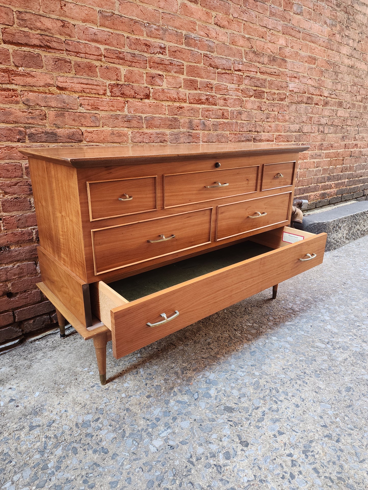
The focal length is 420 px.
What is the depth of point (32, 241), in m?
1.70
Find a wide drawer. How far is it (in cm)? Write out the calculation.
Location: (200, 287)
Edges: (104, 323), (326, 236)
Size in pixels = sqrt((326 - 104)**2 + (323 - 236)**2) = 238 px
Physical size ~ 83.9 cm
Depth = focal length * physical size / size in pixels = 420 * 83.9 / 238 = 148.1 cm
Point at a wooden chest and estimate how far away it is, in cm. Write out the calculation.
Location: (163, 234)
Edges: (40, 251), (325, 234)
Size in pixels = sqrt((325 - 40)**2 + (251 - 234)**2) = 286 px
Physical size ~ 99.9 cm
Depth = focal length * physical size / size in pixels = 420 * 99.9 / 286 = 146.7 cm
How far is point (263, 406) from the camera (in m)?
1.42
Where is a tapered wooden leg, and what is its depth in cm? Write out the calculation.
Location: (101, 355)
Edges: (99, 333), (102, 384)
Size in pixels = sqrt((102 - 99)**2 + (384 - 333)**2) = 51 px
Physical size ~ 17.1 cm
Depth = focal length * physical size / size in pixels = 420 * 17.1 / 51 = 140.8 cm
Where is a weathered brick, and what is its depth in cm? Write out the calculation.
Location: (45, 24)
Edges: (16, 17), (75, 31)
Size in pixels = sqrt((75 - 16)**2 + (31 - 17)**2) = 61 px
Physical size ~ 22.1 cm
Depth = focal length * physical size / size in pixels = 420 * 22.1 / 61 = 152.2 cm
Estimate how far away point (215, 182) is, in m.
1.60
